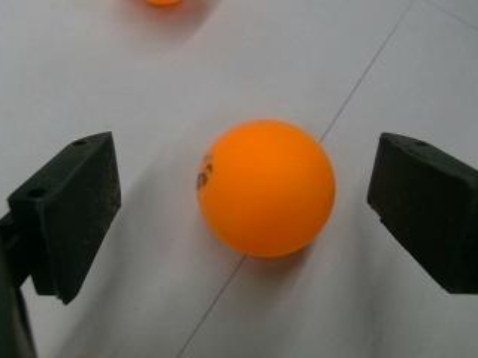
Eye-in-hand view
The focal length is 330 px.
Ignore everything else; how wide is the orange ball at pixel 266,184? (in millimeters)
37 mm.

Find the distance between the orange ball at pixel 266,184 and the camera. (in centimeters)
7.8 cm.

